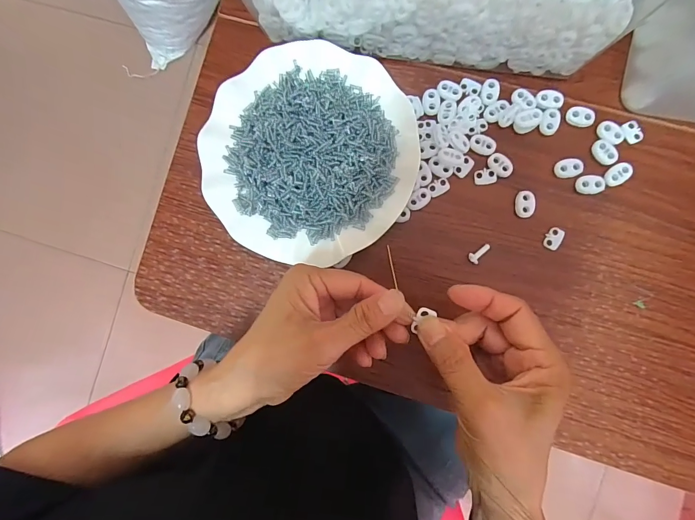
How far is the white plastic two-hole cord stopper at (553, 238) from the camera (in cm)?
30.4
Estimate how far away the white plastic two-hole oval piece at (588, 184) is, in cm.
30.2
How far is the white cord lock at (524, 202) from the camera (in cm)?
30.7
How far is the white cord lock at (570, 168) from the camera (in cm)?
30.4
